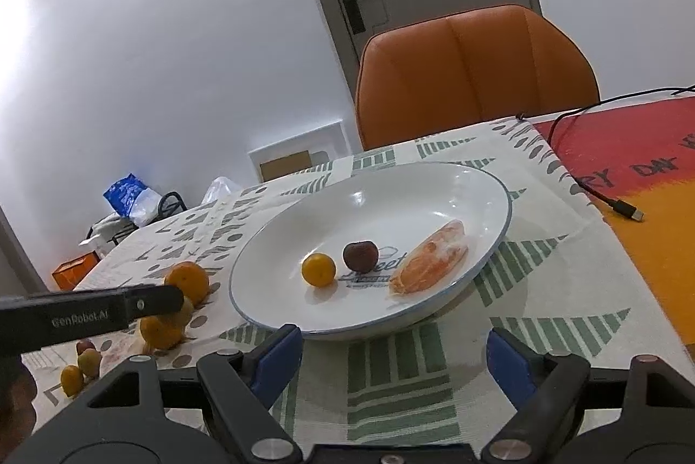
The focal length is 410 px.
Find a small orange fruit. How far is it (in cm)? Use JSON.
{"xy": [186, 275], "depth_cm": 32.1}
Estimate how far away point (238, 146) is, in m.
1.748
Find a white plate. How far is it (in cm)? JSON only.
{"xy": [394, 206], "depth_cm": 34.5}
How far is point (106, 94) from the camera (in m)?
1.585
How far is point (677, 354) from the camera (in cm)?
15.2
